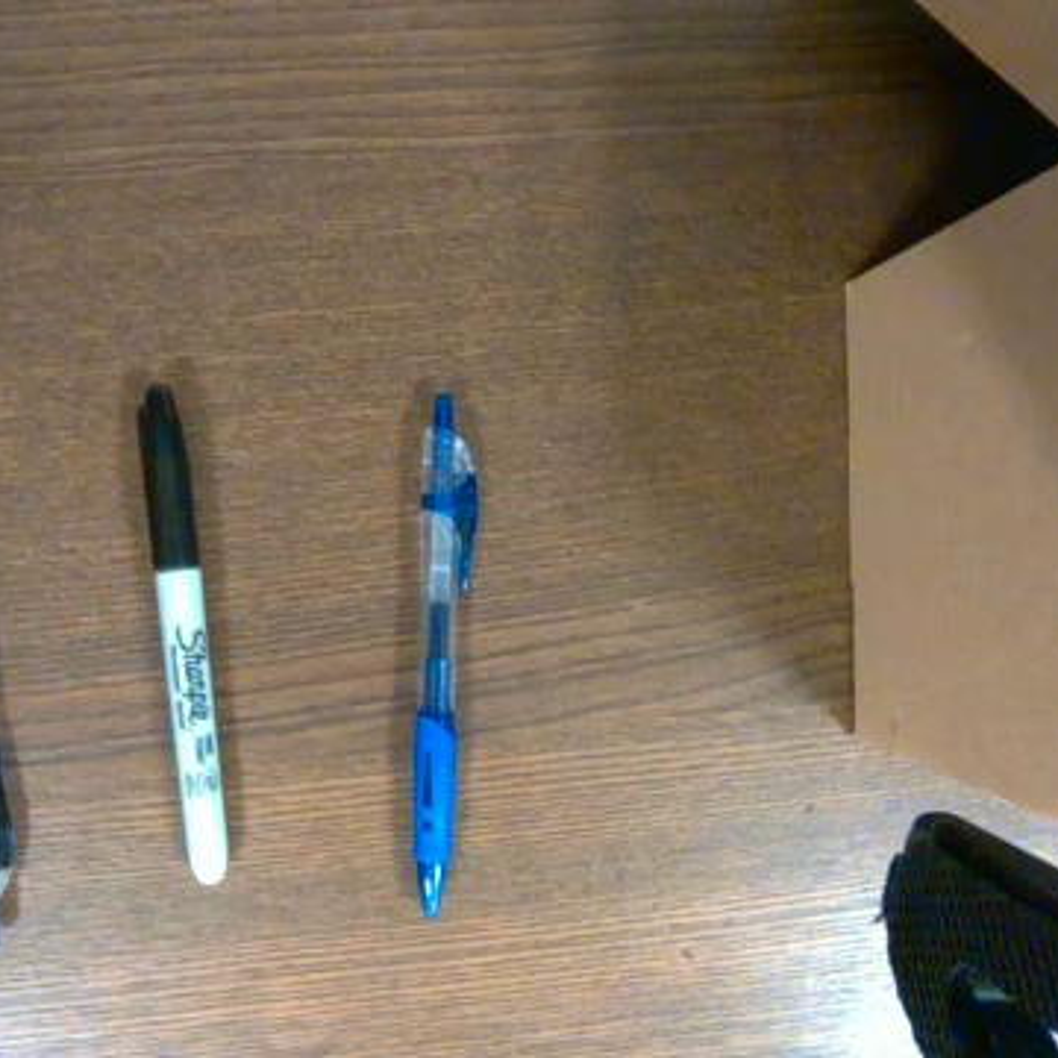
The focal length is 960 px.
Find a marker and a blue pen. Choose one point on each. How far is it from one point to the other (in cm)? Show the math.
Marker: at (163, 442), depth: about 25.9 cm
Blue pen: at (451, 483), depth: about 26.5 cm
Difference in the image plane: about 7.9 cm
Depth difference = 26.5 - 25.9 = 0.6 cm
Distance = sqrt(difference in the image plane^2 + depth difference^2) = sqrt(7.9^2 + 0.6^2) = 7.9 cm
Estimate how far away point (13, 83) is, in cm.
26.9
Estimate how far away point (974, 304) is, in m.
0.215
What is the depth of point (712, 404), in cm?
27.6
